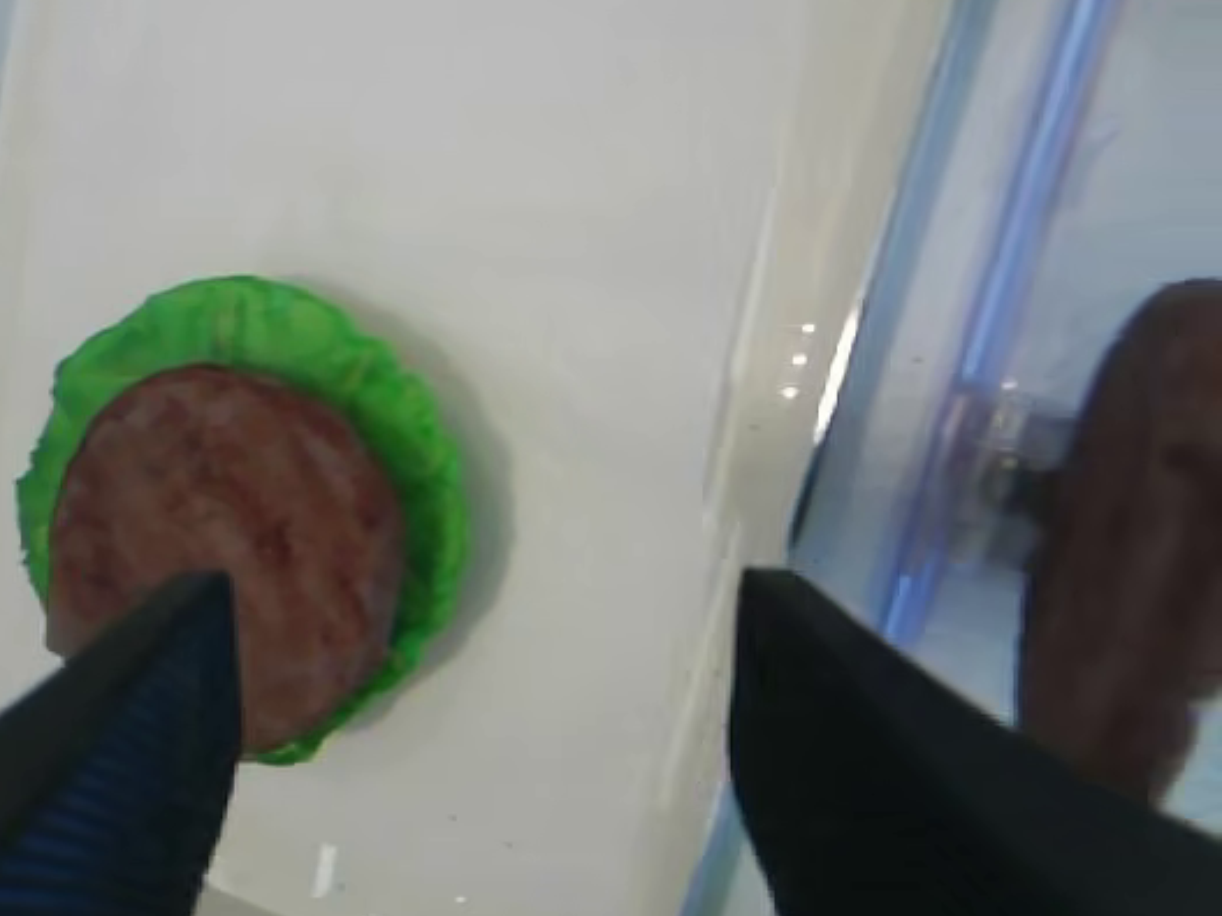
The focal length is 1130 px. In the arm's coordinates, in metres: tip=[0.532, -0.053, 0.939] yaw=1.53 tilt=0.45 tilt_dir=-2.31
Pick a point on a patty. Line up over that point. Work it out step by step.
Patty: pixel (223, 541)
Going straight down, the gripper lands at: (703, 462)
Offset right in the image ≈ -0.102 m
Offset up in the image ≈ -0.017 m
Image right, in the arm's axes = (cos(yaw), sin(yaw)) = (cos(1.53), sin(1.53)) = (0.041, 0.999)
Image up, in the arm's axes = (-sin(yaw), cos(yaw)) = (-0.999, 0.041)
Move = offset right × image right + offset up × image up = -0.102 × (0.041, 0.999) + (-0.017) × (-0.999, 0.041) = (0.013, -0.103) m
Target = tip + move = (0.532, -0.053) + (0.013, -0.103) = (0.545, -0.156) m
Distance to move = √(0.013² + (-0.103)²) = 0.104 m
Lined up already (within 0.02 m)? 0.104 ≥ 0.02, so no
